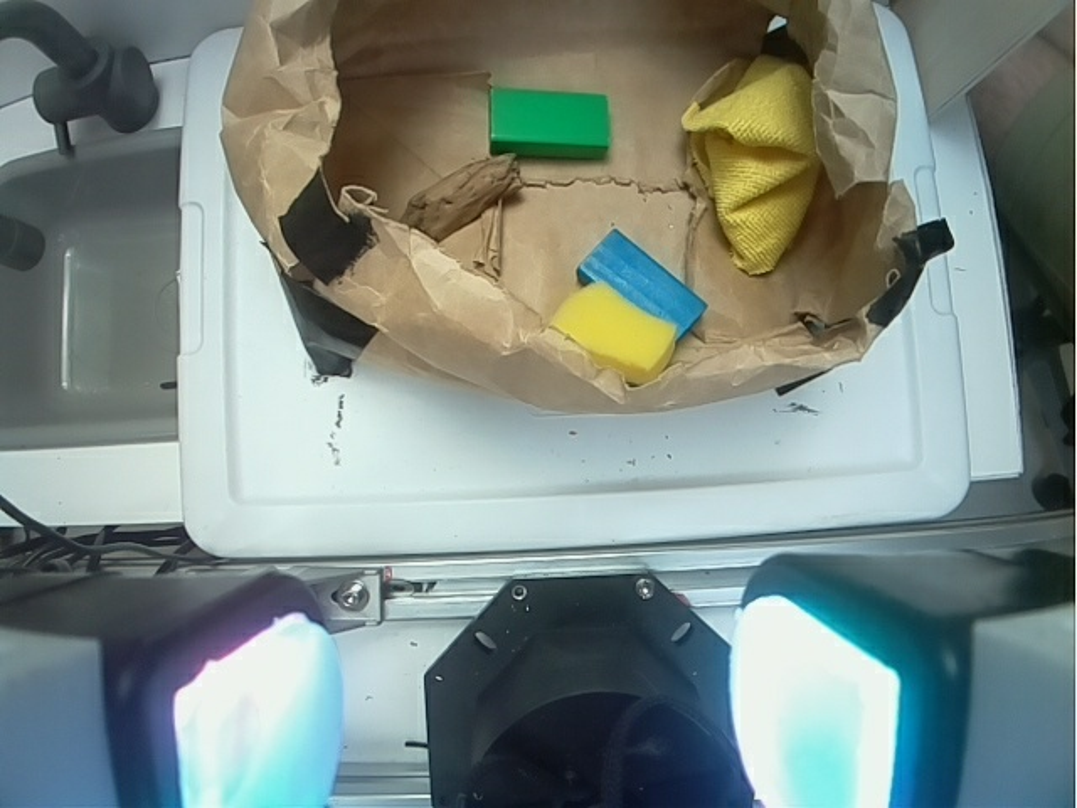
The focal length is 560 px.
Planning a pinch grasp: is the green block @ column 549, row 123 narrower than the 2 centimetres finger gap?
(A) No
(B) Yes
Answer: A
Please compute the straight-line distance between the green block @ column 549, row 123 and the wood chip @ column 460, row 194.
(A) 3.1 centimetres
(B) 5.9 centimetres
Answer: B
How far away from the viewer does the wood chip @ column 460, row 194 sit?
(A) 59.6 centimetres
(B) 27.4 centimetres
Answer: B
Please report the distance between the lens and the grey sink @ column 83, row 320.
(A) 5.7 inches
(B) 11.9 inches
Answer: B
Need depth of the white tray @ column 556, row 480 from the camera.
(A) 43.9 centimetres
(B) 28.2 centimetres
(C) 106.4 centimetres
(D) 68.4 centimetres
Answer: B
